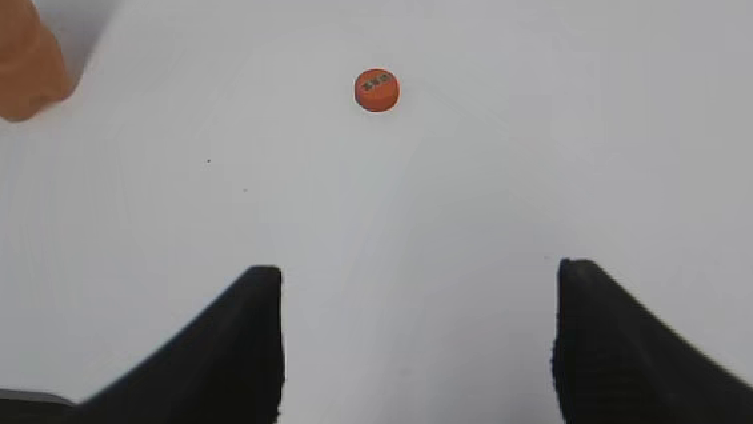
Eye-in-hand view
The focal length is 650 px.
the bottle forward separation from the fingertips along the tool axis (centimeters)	29.4
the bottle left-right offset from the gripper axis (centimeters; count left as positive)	22.9
